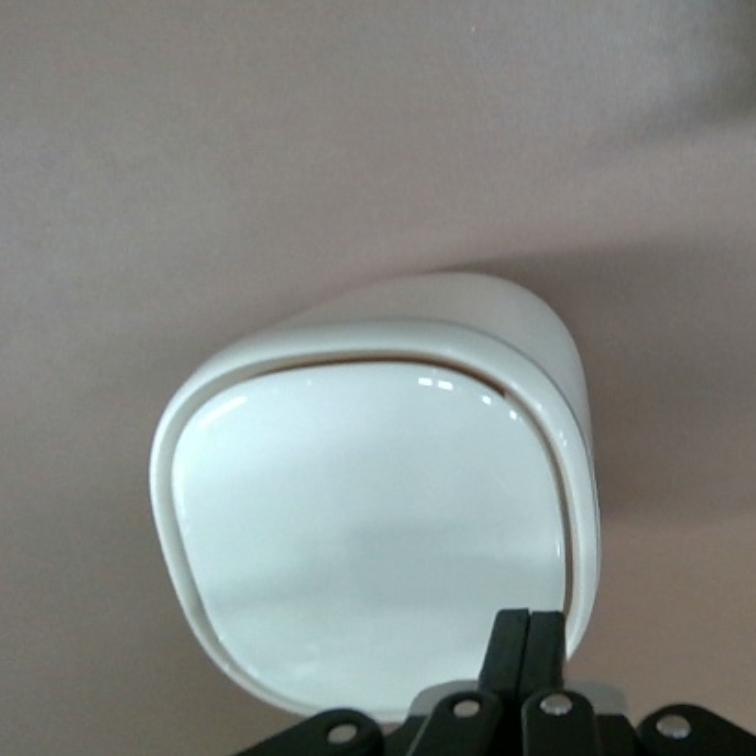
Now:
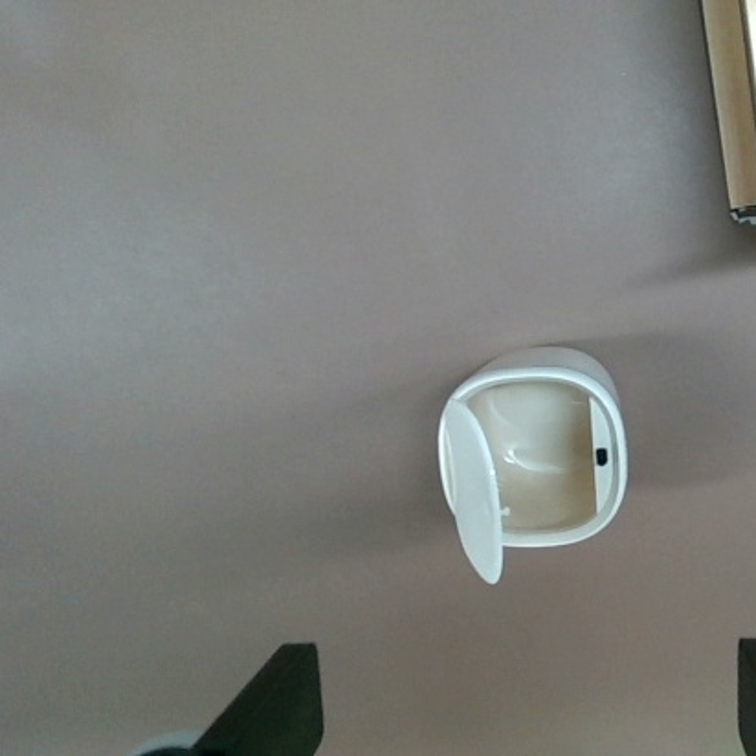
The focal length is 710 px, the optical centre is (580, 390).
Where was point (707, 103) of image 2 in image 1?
out of view
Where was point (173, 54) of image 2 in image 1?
out of view
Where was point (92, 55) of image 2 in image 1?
out of view
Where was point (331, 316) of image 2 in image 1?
[20, 219]
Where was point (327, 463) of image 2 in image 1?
[64, 490]
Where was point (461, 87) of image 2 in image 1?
out of view
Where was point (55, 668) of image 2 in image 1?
out of view
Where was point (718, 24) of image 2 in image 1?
out of view
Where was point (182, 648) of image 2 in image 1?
out of view
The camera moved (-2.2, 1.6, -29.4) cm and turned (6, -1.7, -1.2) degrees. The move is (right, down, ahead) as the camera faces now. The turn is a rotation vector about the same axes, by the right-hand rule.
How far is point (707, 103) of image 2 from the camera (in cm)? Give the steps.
Same point in image 1: out of view, so can't triangulate
Depth ≈ 57.1 cm
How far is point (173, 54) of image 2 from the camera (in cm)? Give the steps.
Same point in image 1: out of view, so can't triangulate
Depth ≈ 58.4 cm
